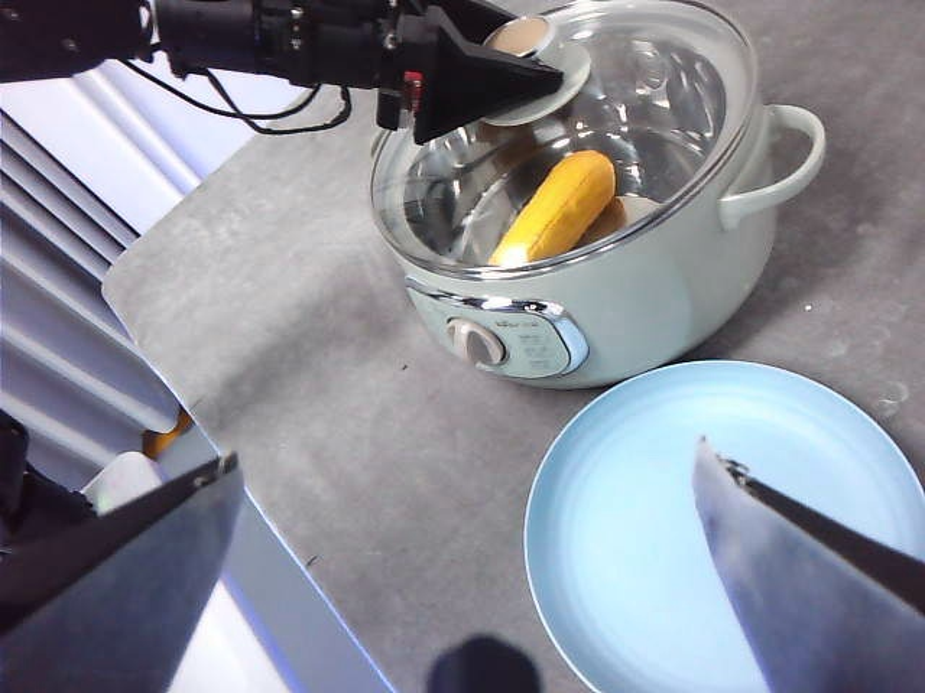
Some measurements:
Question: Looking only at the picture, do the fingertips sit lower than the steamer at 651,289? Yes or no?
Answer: yes

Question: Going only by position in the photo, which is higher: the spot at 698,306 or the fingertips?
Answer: the spot at 698,306

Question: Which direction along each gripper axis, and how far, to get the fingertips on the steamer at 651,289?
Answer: right: 9.5 cm / down: 2.7 cm / forward: 22.1 cm

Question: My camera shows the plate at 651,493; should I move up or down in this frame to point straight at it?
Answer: down

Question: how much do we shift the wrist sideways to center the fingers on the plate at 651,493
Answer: right: 10.3 cm

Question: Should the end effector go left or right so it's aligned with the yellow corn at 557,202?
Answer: right

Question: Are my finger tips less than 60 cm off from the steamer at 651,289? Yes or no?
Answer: yes

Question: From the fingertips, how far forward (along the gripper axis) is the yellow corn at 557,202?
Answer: 32.2 cm

